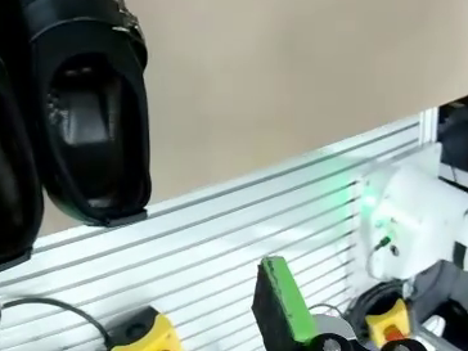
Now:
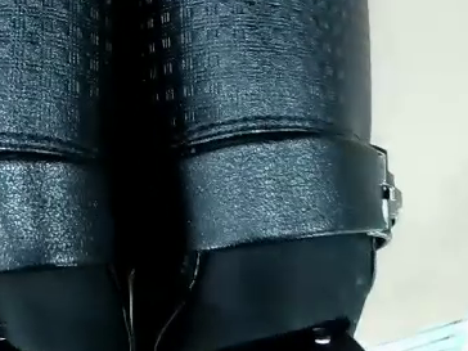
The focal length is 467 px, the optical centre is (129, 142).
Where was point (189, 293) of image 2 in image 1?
[26, 61]
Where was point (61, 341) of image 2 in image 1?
out of view
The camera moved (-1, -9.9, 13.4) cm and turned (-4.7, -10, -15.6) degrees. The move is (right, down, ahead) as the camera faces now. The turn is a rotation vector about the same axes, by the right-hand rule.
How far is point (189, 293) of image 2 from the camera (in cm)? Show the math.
Same point in image 1: (26, 61)
Lens distortion: too large to triangulate
Depth by eye: about 9.6 cm
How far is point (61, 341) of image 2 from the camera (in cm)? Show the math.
Same point in image 1: out of view, so can't triangulate
Depth by eye: about 8.9 cm
